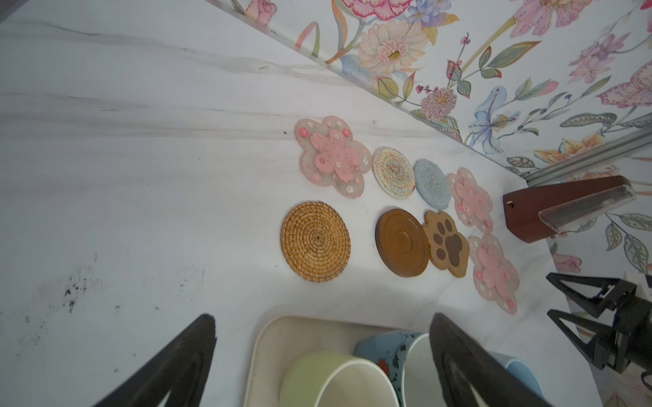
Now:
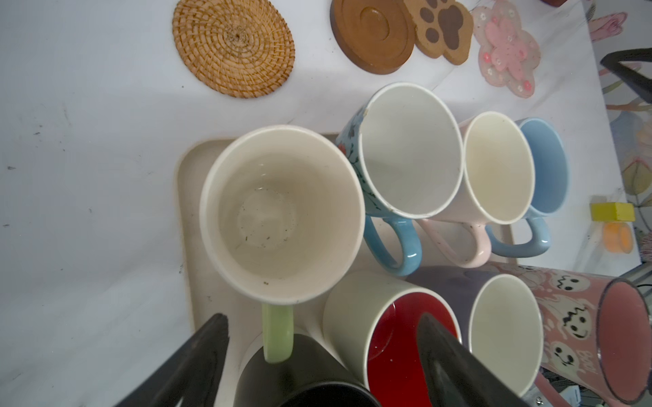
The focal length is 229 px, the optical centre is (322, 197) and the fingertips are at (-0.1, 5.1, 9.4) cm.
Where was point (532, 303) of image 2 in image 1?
out of view
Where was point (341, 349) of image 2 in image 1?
out of view
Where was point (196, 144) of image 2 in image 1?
[277, 316]
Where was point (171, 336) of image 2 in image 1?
out of view
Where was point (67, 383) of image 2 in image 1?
out of view
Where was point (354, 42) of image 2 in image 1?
[389, 252]
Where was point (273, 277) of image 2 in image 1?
out of view
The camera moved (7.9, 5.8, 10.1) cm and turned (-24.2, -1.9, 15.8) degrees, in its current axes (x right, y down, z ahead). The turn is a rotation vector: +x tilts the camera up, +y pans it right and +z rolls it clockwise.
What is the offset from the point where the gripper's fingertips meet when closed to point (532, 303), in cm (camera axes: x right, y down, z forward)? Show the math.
In image 1: out of view, so can't triangulate
Depth: about 19.4 cm
Right of the camera: about 17.8 cm
Down from the camera: about 8.4 cm
From the fingertips = (right, down, depth) - fingertips = (17.8, 8.4, 19.4) - (-0.1, 5.1, 9.4) = (17.9, 3.3, 10.0) cm
Between the fingers? no
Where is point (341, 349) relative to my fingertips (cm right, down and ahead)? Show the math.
In image 1: out of view, so can't triangulate
Depth: about 17.2 cm
Right of the camera: about 1.4 cm
Down from the camera: about 10.7 cm
From the fingertips = (right, down, depth) - fingertips = (1.4, 10.7, 17.2) - (-0.1, 5.1, 9.4) = (1.5, 5.6, 7.8) cm
Between the fingers? no
